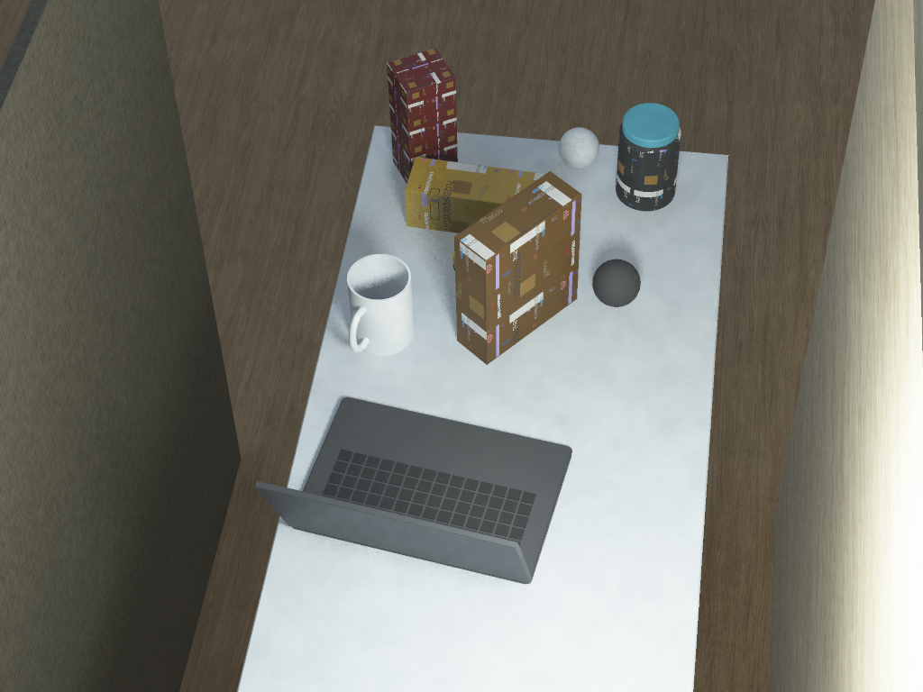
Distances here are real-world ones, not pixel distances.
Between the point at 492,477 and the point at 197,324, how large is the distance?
2.996 ft

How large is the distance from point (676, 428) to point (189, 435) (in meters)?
1.025

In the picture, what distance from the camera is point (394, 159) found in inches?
109.43

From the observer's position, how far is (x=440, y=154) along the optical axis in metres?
2.718

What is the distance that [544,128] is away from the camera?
4162mm

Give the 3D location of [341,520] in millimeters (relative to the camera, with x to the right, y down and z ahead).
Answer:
(-144, 209, 2232)

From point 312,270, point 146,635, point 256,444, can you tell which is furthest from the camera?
point 312,270

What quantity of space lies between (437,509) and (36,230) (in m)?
0.609

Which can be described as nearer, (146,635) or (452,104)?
(452,104)

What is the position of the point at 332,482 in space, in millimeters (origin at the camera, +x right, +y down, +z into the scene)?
(-166, 176, 2396)

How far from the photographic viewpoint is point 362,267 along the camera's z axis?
2520mm

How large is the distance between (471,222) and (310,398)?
370 mm

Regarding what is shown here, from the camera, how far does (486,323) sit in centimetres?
246.8

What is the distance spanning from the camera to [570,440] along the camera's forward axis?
2.450 meters

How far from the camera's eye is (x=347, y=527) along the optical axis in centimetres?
226.6

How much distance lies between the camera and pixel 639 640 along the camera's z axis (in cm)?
225.4

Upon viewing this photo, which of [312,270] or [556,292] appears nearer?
[556,292]
